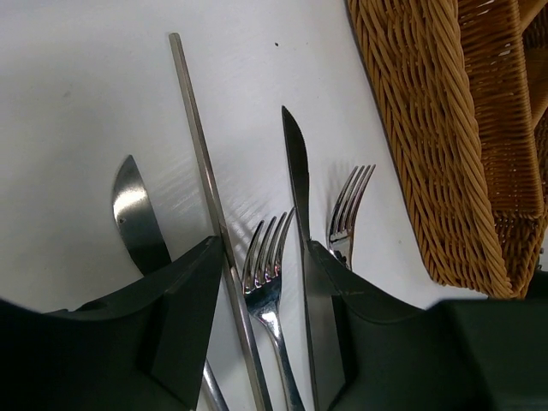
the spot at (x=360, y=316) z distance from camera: 6.2 cm
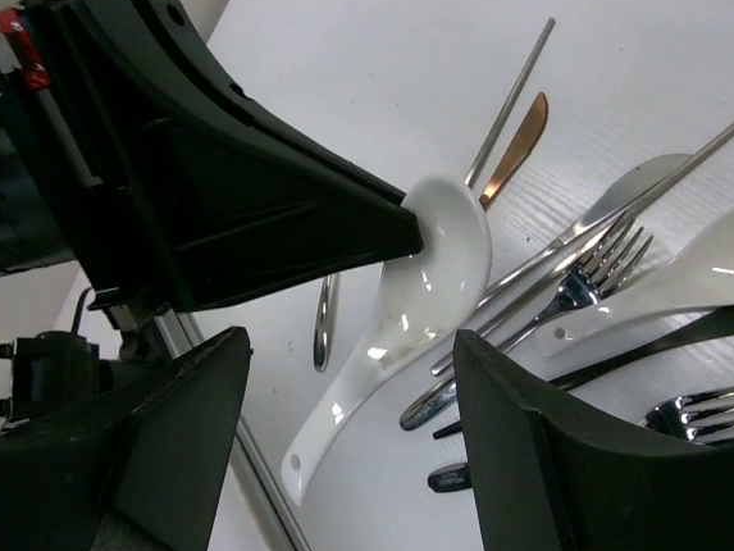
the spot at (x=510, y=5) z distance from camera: 33.7 cm
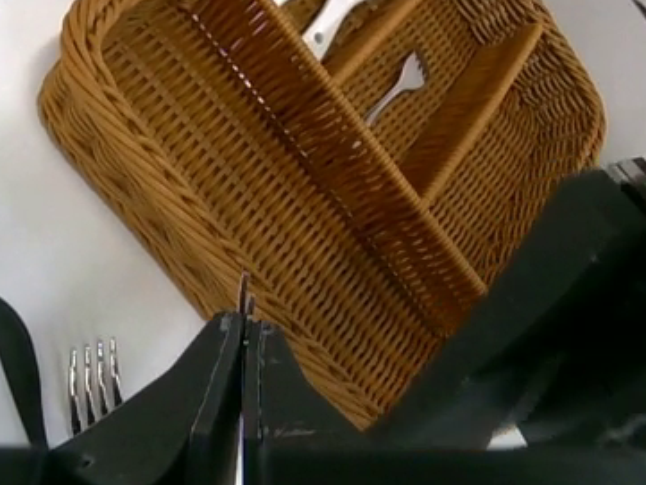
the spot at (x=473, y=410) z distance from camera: 18.1 cm
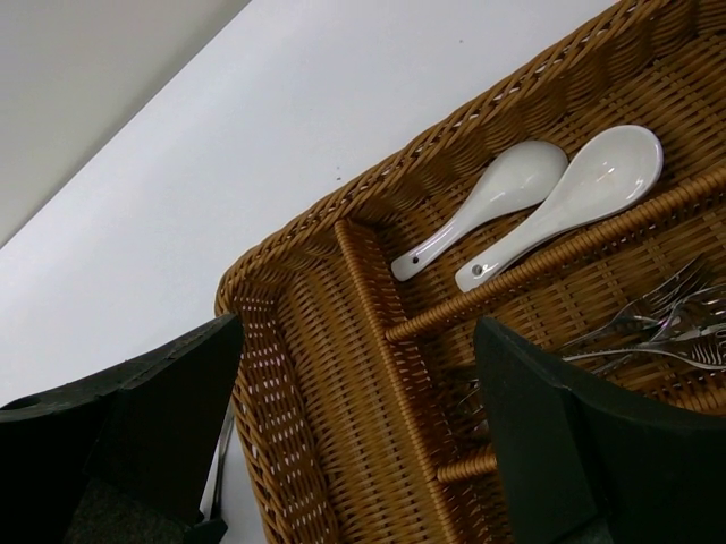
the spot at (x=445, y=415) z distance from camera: 29.0 cm
